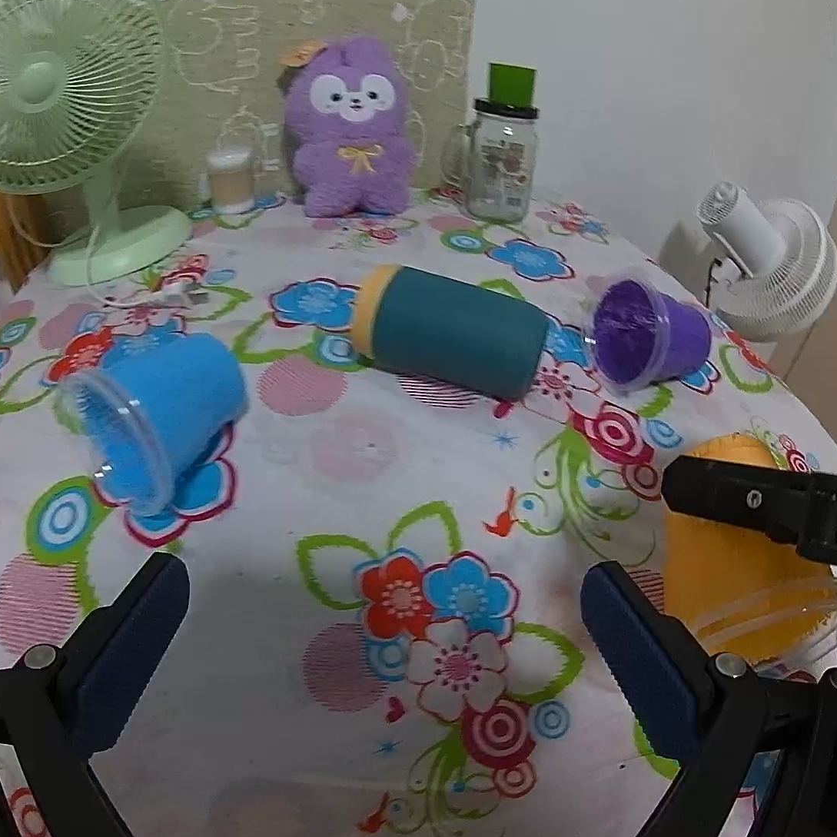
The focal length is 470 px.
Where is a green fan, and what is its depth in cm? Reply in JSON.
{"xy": [55, 117], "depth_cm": 24.8}
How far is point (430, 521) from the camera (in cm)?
21.9
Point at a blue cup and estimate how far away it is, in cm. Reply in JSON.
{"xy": [163, 416], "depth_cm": 19.1}
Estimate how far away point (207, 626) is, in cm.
17.8
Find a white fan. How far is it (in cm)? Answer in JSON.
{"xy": [770, 270], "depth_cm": 55.2}
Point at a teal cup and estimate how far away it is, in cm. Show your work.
Location: (455, 340)
Endpoints: (354, 306), (540, 355)
Size in pixels = √((540 - 354)² + (355 - 306)²) = 192 px
Physical size ≈ 10.9 cm
Depth = focal length × physical size / size in pixels = 470 × 10.9 / 192 = 26.7 cm
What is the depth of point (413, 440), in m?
0.26
